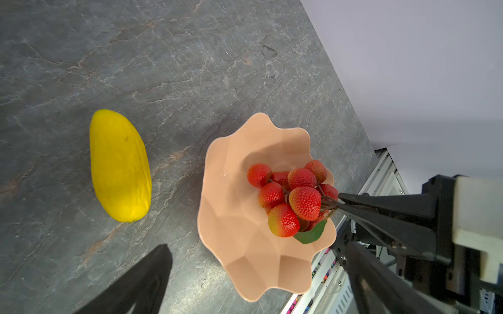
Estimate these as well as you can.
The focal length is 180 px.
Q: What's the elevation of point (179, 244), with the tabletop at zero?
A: about 0.0 cm
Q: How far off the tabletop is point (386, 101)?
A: about 6.7 cm
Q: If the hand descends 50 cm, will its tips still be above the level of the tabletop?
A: no
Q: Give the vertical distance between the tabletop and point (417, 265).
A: about 19.7 cm
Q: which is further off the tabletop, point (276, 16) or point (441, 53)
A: point (441, 53)
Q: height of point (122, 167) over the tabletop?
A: about 5.0 cm
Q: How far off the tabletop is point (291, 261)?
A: about 4.2 cm
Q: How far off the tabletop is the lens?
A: about 28.7 cm
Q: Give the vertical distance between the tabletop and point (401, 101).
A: about 9.8 cm
